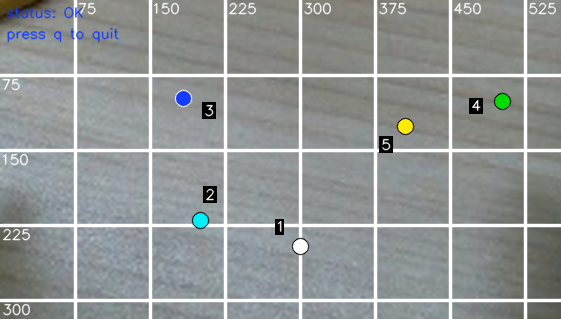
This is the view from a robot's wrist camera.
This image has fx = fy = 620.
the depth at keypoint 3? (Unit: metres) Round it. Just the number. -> 0.12
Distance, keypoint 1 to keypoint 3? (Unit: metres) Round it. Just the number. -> 0.04
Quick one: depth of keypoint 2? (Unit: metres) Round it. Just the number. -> 0.11
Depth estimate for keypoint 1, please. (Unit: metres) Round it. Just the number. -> 0.11
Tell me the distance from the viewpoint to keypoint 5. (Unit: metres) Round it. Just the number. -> 0.12
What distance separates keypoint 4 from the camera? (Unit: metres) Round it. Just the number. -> 0.13
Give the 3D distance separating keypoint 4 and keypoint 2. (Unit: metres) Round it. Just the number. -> 0.06
